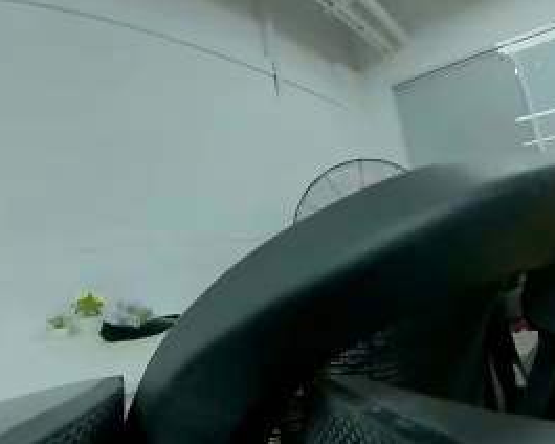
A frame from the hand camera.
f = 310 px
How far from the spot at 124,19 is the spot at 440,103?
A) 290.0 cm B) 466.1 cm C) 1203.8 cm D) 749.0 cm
A)
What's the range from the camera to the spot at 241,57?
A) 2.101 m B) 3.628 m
A)
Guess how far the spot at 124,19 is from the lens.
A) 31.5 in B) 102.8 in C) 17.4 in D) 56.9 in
D)
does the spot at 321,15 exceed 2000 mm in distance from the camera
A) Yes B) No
A)
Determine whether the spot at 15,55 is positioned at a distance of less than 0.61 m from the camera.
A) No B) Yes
A)
